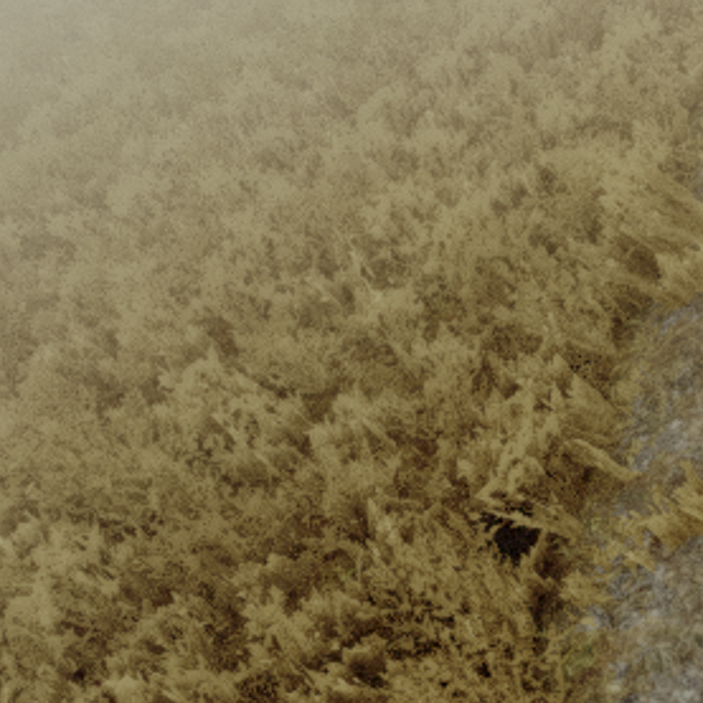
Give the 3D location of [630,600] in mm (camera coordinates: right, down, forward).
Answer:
(1205, 1073, 3308)

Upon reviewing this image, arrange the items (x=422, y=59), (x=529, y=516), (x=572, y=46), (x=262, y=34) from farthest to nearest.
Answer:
(x=262, y=34)
(x=422, y=59)
(x=572, y=46)
(x=529, y=516)

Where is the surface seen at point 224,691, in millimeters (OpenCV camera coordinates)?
(-540, 1549, 3838)

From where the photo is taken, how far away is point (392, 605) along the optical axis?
150 inches

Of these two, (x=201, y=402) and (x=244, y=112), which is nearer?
(x=201, y=402)

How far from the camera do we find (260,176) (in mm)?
7147

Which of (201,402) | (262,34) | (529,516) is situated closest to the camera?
(529,516)

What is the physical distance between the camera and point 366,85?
7390mm

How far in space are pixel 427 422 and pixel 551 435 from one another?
2.56 feet

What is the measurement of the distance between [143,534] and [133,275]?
2.74 metres

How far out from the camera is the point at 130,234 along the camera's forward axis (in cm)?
712

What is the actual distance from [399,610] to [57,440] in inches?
100.0

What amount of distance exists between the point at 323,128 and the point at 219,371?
3162 millimetres

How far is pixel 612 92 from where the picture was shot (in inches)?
240

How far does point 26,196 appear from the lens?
887 centimetres

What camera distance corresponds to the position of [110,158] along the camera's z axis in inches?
340

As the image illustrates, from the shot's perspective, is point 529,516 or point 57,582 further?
point 57,582

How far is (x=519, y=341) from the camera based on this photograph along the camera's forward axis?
501cm

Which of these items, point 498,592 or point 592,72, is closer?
point 498,592

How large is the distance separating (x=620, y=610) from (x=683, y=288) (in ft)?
6.31

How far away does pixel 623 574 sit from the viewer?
343cm

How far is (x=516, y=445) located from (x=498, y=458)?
22 centimetres

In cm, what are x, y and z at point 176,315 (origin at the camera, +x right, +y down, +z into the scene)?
(-123, -26, 645)
